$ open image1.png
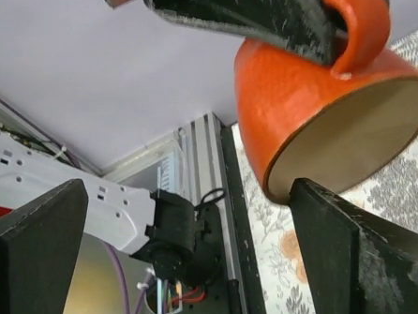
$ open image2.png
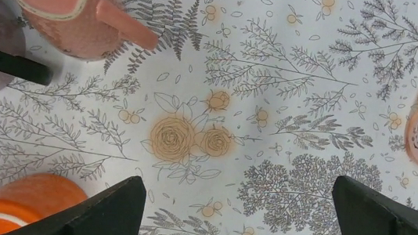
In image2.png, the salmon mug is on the left.
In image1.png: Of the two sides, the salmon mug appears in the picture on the right.
